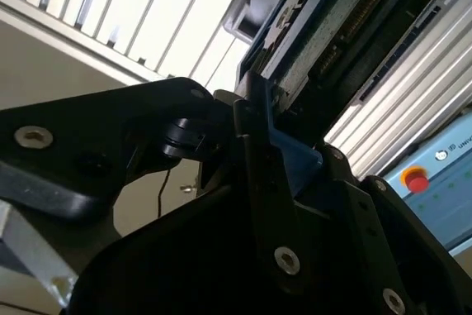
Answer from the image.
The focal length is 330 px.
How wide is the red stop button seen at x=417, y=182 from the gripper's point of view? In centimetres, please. Close to 2.8 cm.
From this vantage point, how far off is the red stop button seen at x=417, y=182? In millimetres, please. I'd say 452 mm.
